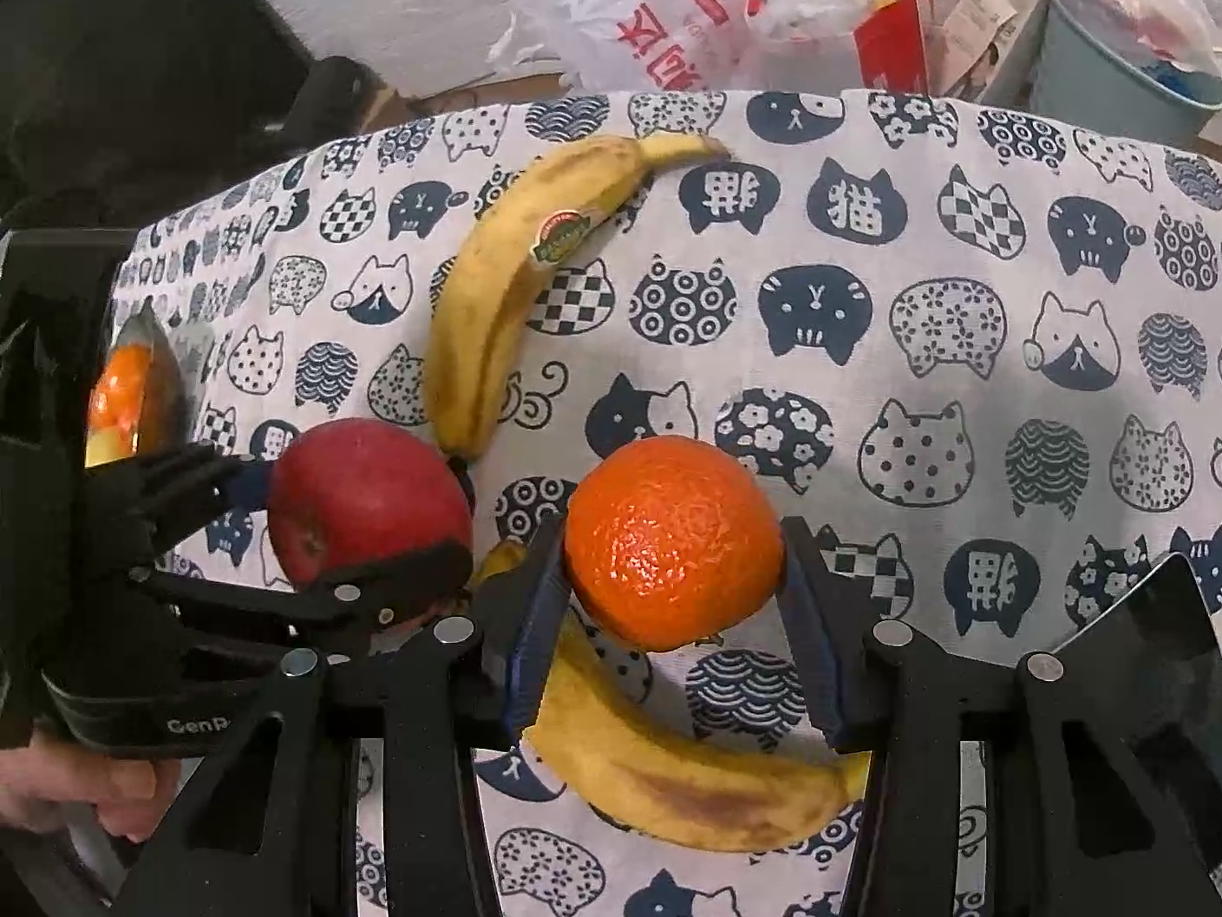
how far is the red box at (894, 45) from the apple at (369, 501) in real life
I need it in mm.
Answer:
Approx. 563 mm.
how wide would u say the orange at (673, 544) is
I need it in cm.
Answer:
Approx. 4.2 cm.
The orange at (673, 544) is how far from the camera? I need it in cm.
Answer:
Approx. 9.3 cm.
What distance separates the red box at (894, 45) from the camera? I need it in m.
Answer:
Approx. 0.413 m.
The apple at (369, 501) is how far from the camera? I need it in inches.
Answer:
Approx. 5.5 in.
